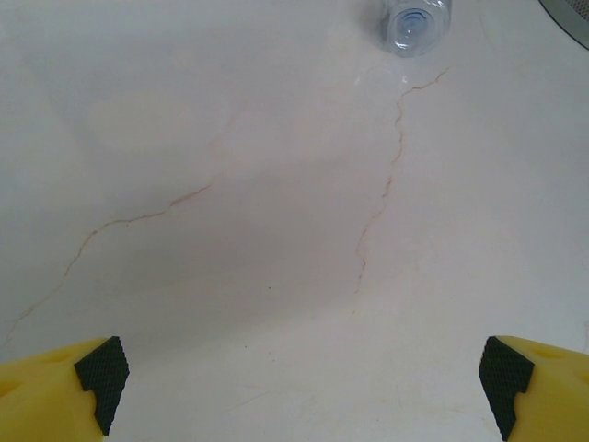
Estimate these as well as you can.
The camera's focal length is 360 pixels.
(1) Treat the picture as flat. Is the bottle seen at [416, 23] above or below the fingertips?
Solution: above
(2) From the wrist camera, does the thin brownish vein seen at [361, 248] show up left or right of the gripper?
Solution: right
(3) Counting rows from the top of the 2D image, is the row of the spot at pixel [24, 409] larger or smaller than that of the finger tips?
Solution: larger
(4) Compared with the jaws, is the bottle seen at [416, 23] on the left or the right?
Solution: right
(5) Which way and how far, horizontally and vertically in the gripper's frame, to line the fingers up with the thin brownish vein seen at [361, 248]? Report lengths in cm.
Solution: right by 3.9 centimeters; down by 4.3 centimeters
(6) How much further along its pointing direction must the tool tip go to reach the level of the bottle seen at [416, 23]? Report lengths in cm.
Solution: about 24.1 centimeters
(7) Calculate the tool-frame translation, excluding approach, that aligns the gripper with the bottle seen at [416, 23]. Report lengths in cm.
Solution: right by 8.9 centimeters; up by 8.9 centimeters
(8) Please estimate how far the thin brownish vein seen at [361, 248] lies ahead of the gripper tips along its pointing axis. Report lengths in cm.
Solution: about 13.0 centimeters
